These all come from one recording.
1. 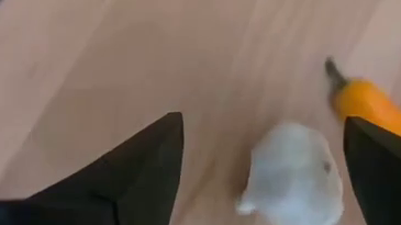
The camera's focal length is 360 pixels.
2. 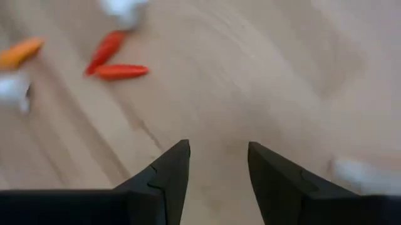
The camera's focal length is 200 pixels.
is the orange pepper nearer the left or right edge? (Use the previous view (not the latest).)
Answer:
Right.
